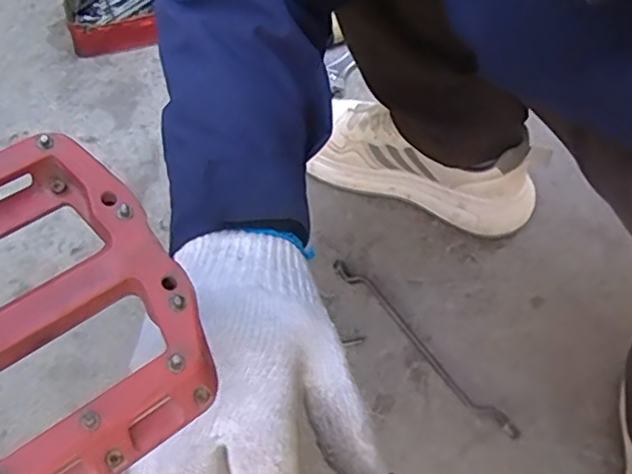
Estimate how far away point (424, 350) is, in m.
0.570
